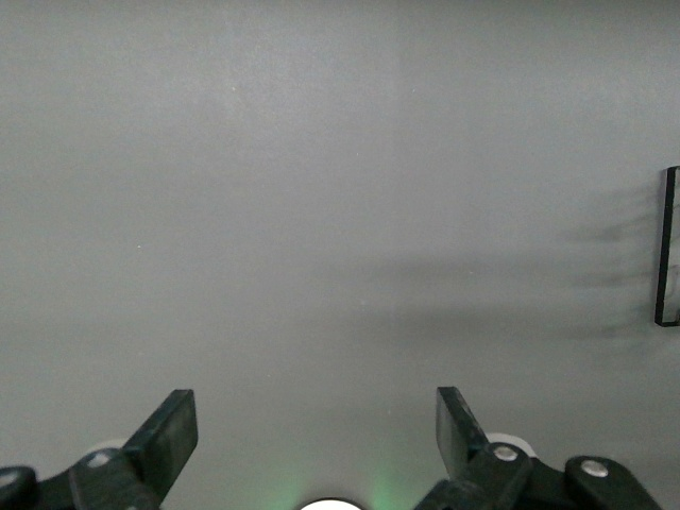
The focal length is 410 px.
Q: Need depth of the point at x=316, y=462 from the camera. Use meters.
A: 0.661
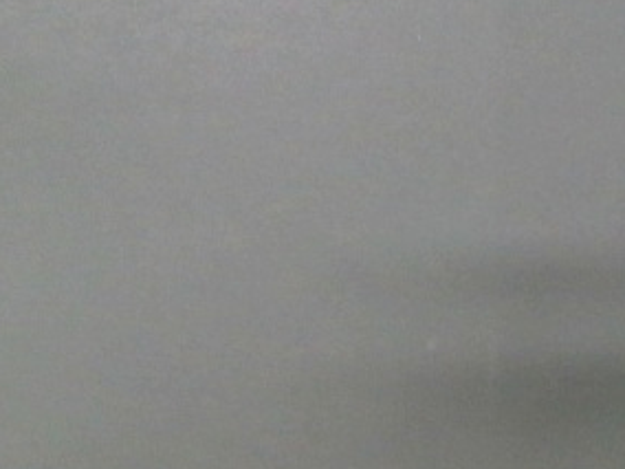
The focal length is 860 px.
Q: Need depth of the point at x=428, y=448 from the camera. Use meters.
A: 0.600
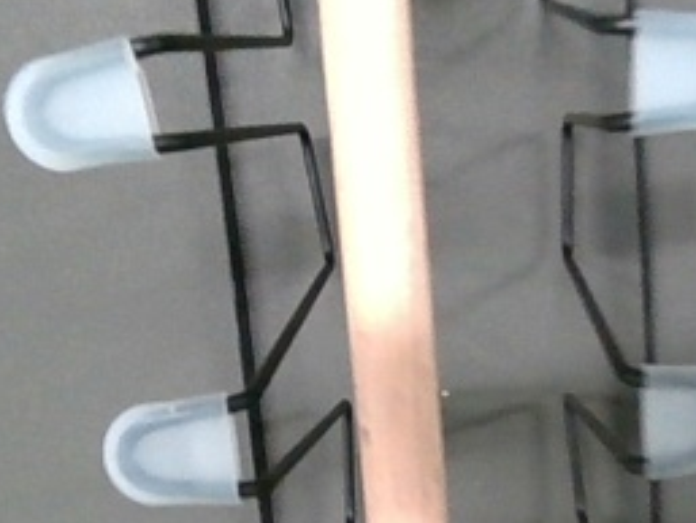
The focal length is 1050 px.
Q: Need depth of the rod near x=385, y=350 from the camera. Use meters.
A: 0.162
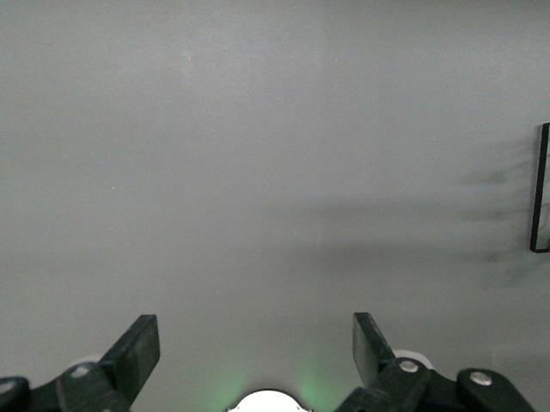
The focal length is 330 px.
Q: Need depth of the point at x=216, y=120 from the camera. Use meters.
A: 0.541
